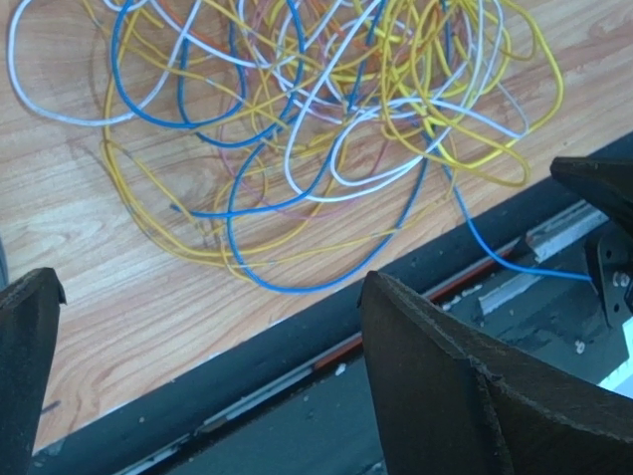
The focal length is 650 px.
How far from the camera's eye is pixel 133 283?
27.4 cm

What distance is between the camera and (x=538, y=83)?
16.33 inches

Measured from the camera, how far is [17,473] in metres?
0.11

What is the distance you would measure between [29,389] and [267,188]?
0.651 ft

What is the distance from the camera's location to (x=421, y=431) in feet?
0.37

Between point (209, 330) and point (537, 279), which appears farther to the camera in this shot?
point (537, 279)

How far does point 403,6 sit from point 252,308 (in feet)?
0.56

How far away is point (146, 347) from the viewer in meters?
0.28

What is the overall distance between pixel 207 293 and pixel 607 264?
0.957 ft

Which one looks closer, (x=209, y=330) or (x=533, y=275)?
(x=209, y=330)

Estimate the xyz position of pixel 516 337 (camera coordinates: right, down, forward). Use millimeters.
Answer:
(120, 61, 426)

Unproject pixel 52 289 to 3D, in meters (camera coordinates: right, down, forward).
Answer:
(-0.058, 0.012, 0.136)

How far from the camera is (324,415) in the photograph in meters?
0.34

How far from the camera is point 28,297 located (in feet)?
0.38

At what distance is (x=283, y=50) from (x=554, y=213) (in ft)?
0.81

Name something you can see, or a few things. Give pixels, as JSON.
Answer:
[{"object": "cables", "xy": [284, 39]}]

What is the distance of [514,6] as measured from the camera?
1.288 feet

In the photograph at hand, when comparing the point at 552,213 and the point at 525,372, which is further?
the point at 552,213
